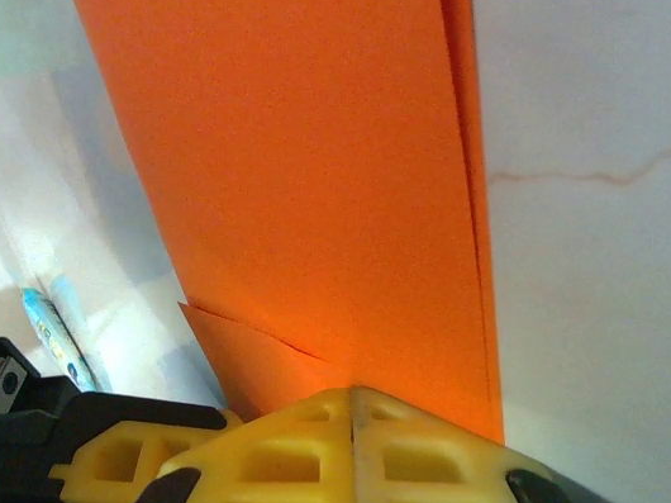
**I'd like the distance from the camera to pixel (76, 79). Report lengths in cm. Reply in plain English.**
The distance between the lens and pixel (76, 79) is 15.9cm.

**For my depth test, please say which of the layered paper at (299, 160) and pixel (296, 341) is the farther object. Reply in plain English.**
Between the layered paper at (299, 160) and pixel (296, 341), the object deeper in the scene is pixel (296, 341).

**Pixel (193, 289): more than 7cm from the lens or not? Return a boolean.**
True

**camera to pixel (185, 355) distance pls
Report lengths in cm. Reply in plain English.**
The camera is separated from pixel (185, 355) by 18.4cm.

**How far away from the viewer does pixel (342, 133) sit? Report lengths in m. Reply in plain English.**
The distance between the lens and pixel (342, 133) is 0.068m.

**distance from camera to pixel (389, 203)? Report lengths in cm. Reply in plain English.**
From the lens, pixel (389, 203) is about 6.7cm away.

